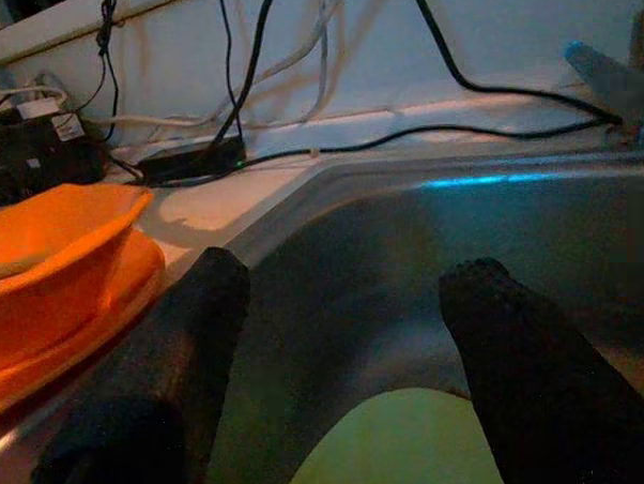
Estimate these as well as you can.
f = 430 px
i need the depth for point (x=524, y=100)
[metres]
0.368 m

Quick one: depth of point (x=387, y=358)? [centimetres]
36.5 cm

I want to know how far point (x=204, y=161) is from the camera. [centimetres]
50.3 cm

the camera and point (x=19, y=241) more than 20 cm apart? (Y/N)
Y

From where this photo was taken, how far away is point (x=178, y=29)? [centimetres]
50.7 cm

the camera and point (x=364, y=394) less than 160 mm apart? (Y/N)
N

